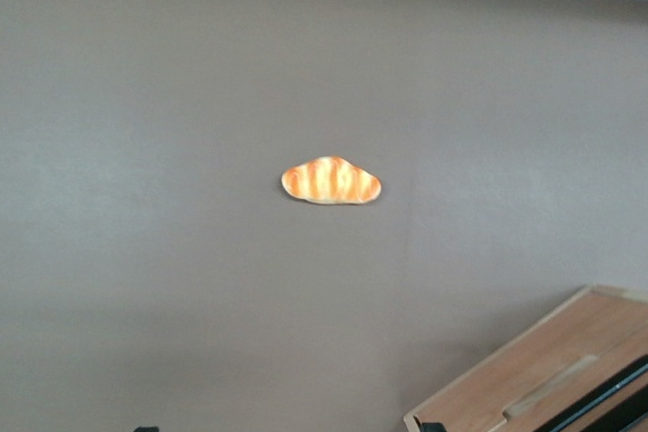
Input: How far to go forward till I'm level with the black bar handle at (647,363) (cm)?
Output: 21.5 centimeters
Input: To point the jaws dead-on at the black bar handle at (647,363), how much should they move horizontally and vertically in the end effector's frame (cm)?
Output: 30.3 centimeters to the right and 6.7 centimeters down
